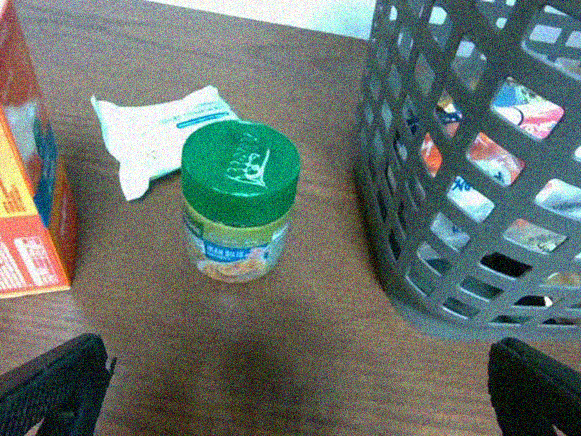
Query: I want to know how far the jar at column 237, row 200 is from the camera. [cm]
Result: 19.9 centimetres
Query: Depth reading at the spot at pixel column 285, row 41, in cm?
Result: 51.9 centimetres
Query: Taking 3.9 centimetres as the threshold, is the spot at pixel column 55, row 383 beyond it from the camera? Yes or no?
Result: yes
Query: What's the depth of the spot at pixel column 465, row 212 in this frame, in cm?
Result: 17.5 centimetres
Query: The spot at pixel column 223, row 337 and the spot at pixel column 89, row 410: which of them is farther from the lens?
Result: the spot at pixel column 223, row 337
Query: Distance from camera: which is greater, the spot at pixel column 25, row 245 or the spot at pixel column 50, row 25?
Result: the spot at pixel column 50, row 25
